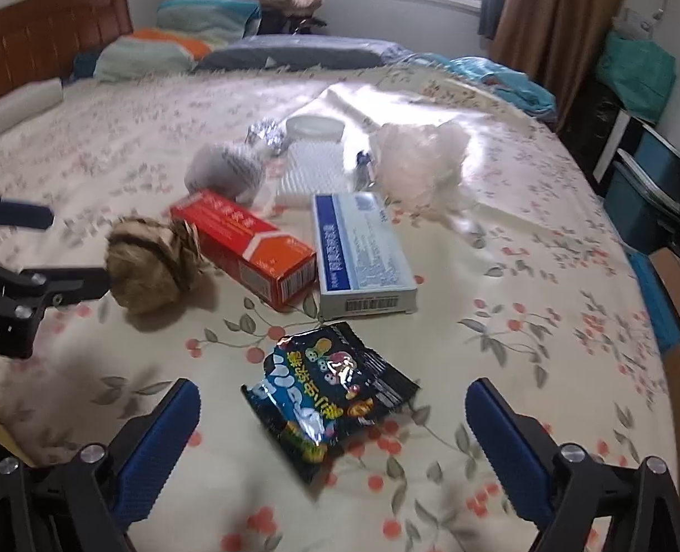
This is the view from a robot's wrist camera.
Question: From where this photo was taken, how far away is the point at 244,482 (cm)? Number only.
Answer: 14.9

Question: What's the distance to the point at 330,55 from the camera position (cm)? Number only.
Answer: 82.7

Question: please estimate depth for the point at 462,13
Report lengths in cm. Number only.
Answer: 145.1

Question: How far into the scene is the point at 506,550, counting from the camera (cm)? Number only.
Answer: 12.4

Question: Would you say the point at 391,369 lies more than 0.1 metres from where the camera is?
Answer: yes

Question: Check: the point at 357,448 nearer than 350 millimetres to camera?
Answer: yes

